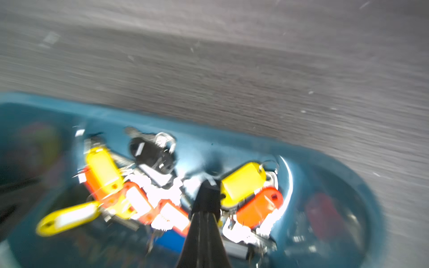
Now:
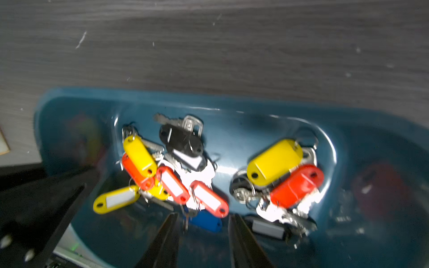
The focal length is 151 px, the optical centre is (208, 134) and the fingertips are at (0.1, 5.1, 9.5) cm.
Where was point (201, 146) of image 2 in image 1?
[171, 164]
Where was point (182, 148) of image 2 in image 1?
[152, 164]
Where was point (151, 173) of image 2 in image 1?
[116, 189]
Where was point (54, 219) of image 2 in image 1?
out of view
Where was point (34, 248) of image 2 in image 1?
out of view
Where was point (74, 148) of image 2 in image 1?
[24, 156]
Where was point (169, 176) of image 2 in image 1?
[136, 192]
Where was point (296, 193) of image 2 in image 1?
[259, 214]
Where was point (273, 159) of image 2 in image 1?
[240, 181]
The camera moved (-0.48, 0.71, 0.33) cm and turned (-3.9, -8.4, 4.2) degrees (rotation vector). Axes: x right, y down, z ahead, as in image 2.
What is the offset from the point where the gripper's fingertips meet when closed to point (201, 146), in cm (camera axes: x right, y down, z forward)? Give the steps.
Same point in image 1: (171, 164)
Lens distortion: small
With the camera's turn undone = (171, 164) rotated by (3.9, 8.4, -4.2) degrees = (196, 155)
Shift in y = 155 - 146 = 9 px, too small to triangulate
Depth by eye ≈ 14.2 cm
Right of the camera = (x - centre x) × depth / focal length = (201 - 208) × 14.2 / 151 = -0.7 cm
Down from the camera = (y - centre y) × depth / focal length = (146 - 134) × 14.2 / 151 = 1.1 cm
Offset = (right, down, depth) - fingertips = (-0.7, 1.1, 14.2) - (0.1, 5.1, 9.5) = (-0.8, -4.0, 4.7) cm
Would the fingertips close on that exact spot? no
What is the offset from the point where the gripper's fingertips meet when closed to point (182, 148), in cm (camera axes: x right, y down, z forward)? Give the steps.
Same point in image 1: (152, 164)
Lens distortion: small
With the camera's turn undone = (152, 164) rotated by (3.9, 8.4, -4.2) degrees = (178, 155)
Shift in y = 155 - 148 = 7 px, too small to triangulate
Depth by eye ≈ 14.5 cm
Right of the camera = (x - centre x) × depth / focal length = (182 - 208) × 14.5 / 151 = -2.5 cm
Down from the camera = (y - centre y) × depth / focal length = (148 - 134) × 14.5 / 151 = 1.3 cm
Offset = (right, down, depth) - fingertips = (-2.5, 1.3, 14.5) - (0.1, 5.1, 9.5) = (-2.6, -3.8, 5.0) cm
Would the fingertips close on that exact spot? no
